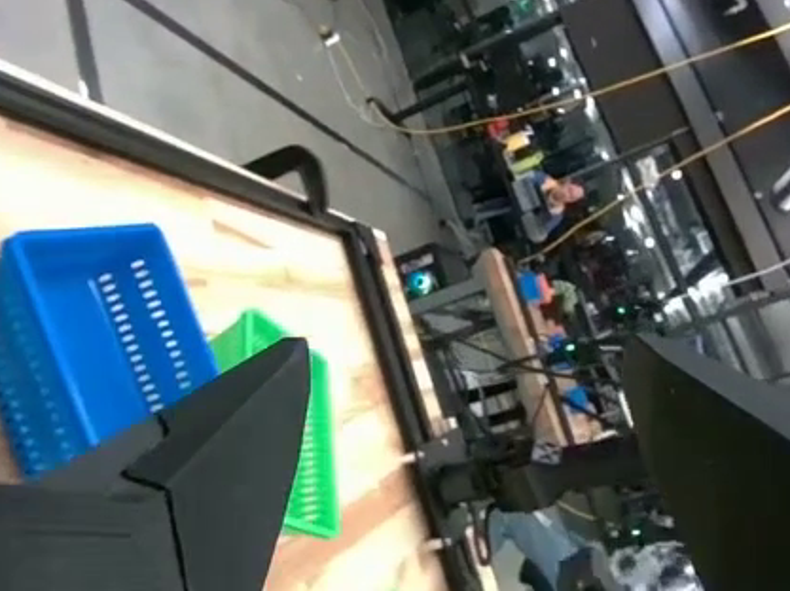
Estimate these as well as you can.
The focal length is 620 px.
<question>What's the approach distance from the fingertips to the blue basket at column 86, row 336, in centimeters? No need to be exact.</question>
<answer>24 centimeters</answer>
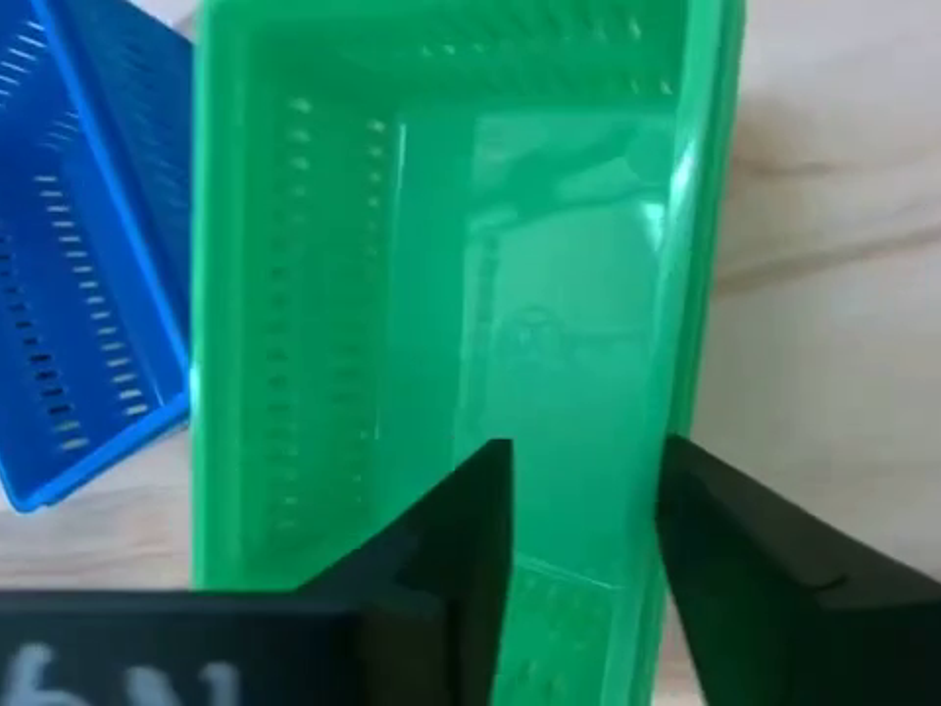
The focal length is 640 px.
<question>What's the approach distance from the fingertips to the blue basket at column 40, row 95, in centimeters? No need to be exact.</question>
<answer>16 centimeters</answer>
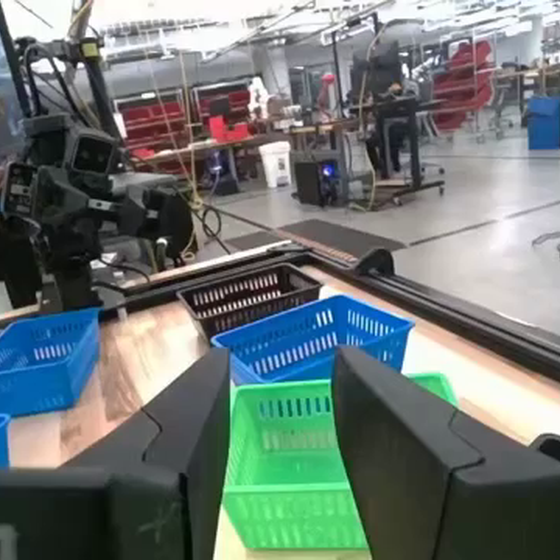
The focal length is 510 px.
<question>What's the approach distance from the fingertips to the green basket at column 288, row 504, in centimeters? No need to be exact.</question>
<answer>13 centimeters</answer>
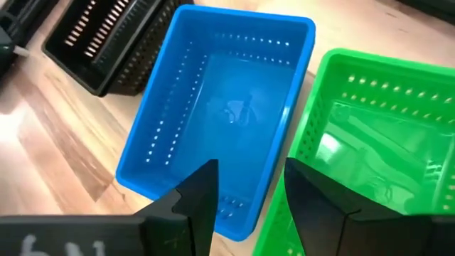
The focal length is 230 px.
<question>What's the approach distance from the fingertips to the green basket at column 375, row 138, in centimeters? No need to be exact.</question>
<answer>8 centimeters</answer>
